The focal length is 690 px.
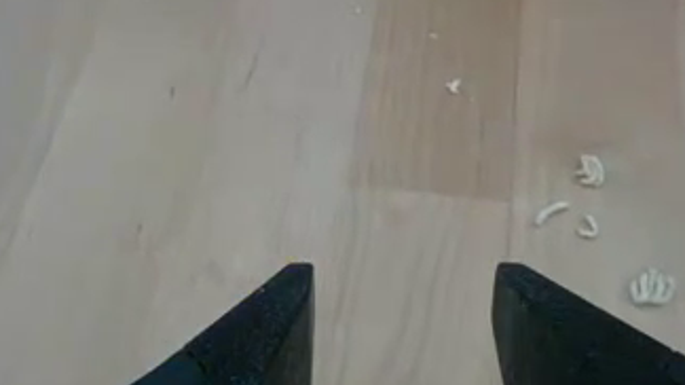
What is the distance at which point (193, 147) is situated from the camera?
211 mm

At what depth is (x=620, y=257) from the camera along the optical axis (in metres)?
0.188

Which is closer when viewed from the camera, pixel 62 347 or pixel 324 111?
pixel 62 347

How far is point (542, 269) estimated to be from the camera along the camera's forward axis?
18.9 cm

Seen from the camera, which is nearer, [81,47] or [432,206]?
[432,206]

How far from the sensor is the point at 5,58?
23.0 cm

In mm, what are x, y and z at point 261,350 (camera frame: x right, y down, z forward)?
(-9, 17, 75)

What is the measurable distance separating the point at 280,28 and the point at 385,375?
0.116 meters

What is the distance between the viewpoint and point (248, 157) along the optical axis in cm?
20.9

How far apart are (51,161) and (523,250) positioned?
0.145m

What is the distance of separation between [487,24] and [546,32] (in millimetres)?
19

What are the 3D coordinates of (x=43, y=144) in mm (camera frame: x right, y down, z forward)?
(-95, -15, 216)

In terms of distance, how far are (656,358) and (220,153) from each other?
157 mm

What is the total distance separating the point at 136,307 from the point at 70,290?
0.020 metres

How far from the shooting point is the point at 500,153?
7.90 inches

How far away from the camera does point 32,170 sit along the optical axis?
212mm

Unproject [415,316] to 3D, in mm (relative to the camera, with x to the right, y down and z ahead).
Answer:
(20, 33, 187)

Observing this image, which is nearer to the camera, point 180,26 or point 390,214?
point 390,214

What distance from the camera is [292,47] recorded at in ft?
0.729

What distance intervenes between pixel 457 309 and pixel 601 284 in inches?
1.55

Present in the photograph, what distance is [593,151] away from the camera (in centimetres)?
19.8
